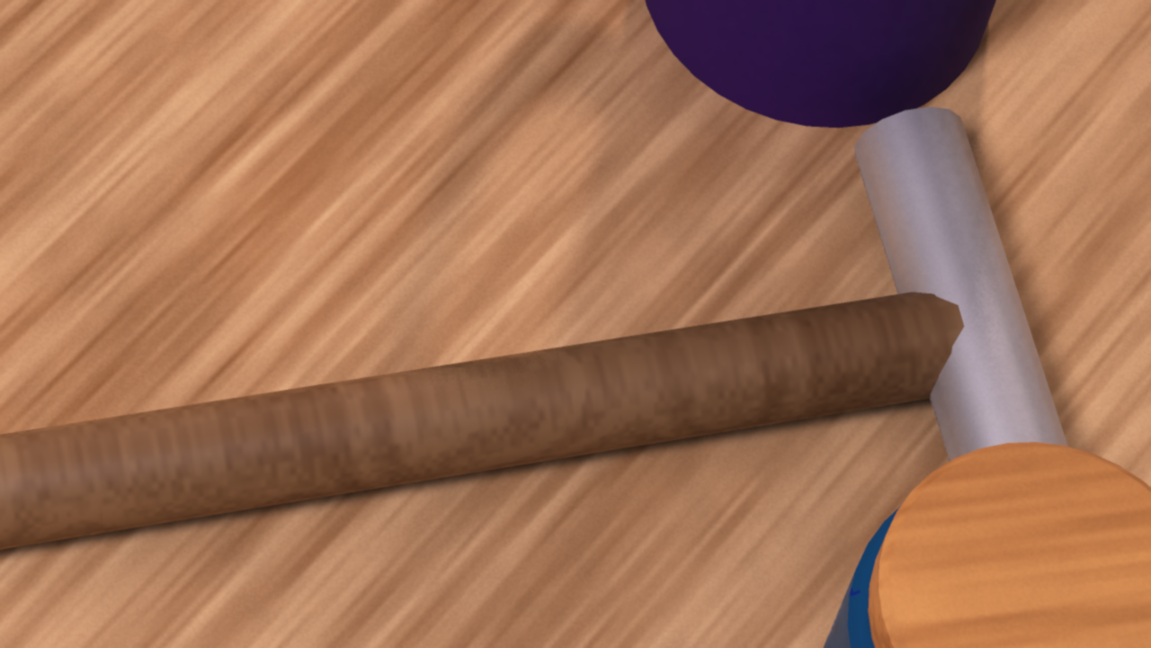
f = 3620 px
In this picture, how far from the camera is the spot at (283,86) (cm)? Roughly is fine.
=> about 87 cm
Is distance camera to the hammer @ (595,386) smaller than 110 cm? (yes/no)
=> yes
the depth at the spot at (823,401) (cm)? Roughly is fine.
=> about 83 cm
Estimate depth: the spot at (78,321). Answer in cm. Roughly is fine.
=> about 83 cm
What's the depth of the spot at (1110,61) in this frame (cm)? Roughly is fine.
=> about 90 cm
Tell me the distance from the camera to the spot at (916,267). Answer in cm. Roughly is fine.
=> about 84 cm
